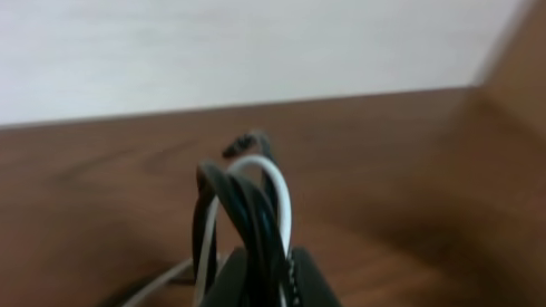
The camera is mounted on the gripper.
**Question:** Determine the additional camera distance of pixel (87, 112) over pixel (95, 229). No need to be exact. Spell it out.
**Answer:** Ten centimetres

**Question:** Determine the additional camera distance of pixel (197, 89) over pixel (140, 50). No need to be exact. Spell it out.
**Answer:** Eight centimetres

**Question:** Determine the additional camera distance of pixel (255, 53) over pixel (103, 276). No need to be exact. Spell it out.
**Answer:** Twenty centimetres

